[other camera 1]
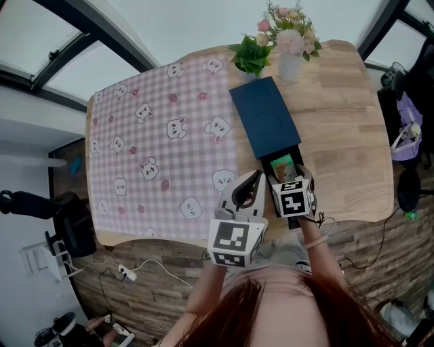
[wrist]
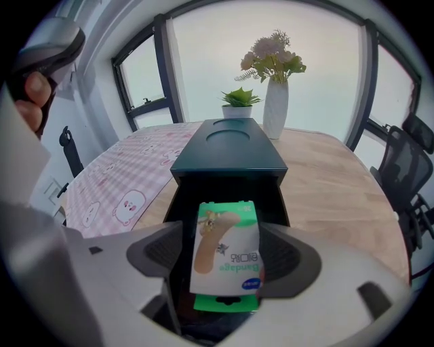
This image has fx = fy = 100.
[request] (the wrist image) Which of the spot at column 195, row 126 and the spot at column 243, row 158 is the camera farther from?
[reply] The spot at column 195, row 126
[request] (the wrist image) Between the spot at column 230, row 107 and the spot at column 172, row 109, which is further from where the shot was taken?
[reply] The spot at column 172, row 109
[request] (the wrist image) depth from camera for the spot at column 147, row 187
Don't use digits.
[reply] Twenty centimetres
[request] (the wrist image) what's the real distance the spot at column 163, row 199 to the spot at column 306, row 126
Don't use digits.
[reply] One hundred six centimetres
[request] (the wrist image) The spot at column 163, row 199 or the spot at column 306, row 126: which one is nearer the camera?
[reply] The spot at column 163, row 199
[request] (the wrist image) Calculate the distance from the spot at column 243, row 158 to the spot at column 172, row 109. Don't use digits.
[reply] One hundred six centimetres
